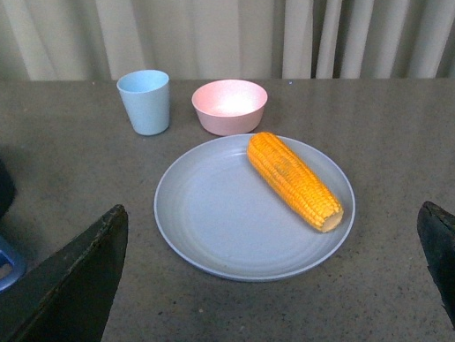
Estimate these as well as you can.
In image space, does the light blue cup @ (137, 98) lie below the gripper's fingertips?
no
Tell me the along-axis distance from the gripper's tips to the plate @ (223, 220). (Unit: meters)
0.223
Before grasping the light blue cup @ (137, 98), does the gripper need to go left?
yes
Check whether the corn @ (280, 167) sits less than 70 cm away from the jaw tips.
yes
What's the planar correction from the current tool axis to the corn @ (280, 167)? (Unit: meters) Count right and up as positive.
(0.036, -0.171)
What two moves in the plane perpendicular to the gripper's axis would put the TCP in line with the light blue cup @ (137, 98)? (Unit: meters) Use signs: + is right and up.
(-0.162, -0.141)
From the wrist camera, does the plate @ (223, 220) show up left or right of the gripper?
left
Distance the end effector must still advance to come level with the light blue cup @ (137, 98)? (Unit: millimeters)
391
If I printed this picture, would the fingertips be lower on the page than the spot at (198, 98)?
yes
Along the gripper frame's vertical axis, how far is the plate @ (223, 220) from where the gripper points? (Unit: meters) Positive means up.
-0.217
